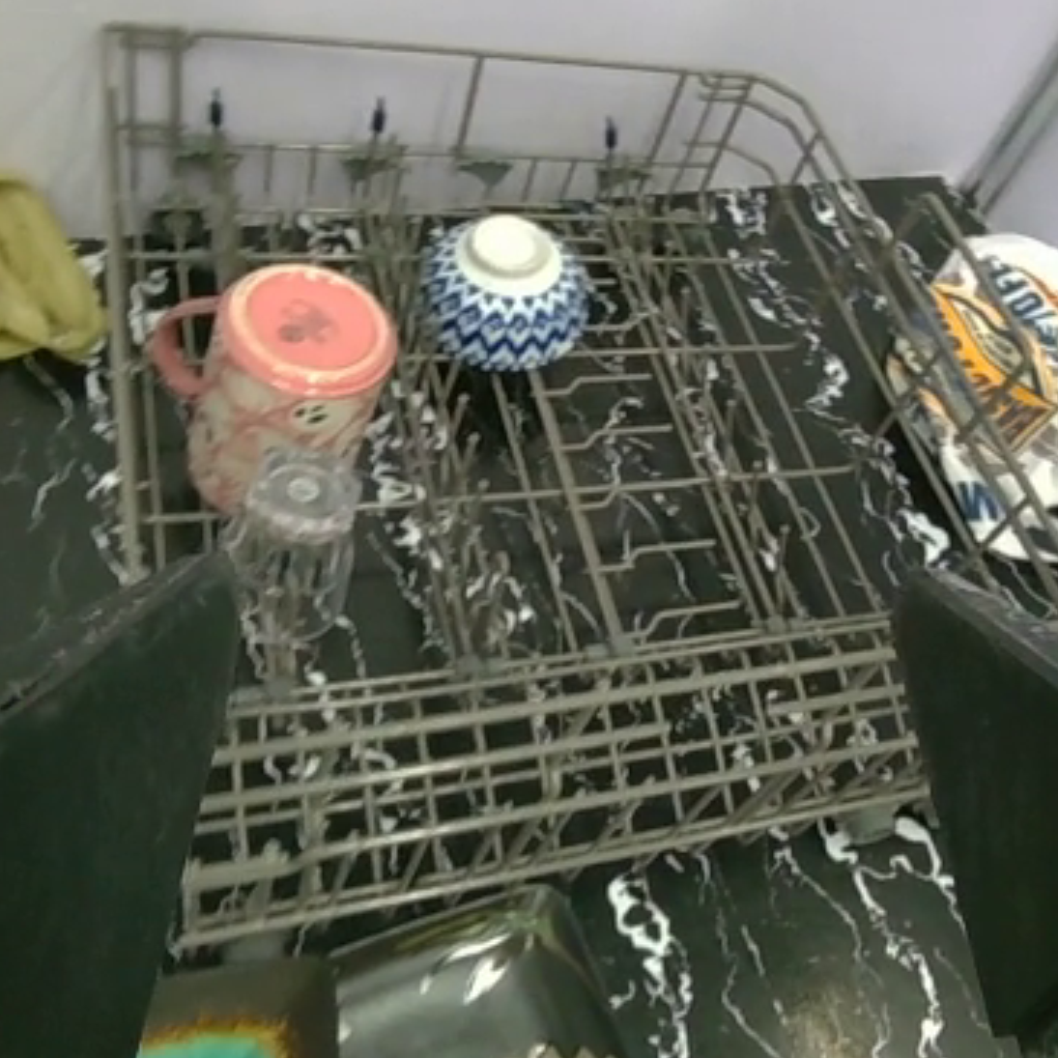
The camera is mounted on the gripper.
**Width across the blue-and-white patterned bowl seen at column 502, row 288, please.
A: 5.3 cm
B: 10.3 cm
C: 20.2 cm**
B

**Depth estimate for the dish rack seen at column 613, row 644, please.
A: 114.4 cm
B: 33.9 cm
C: 210.3 cm
D: 62.2 cm**
D

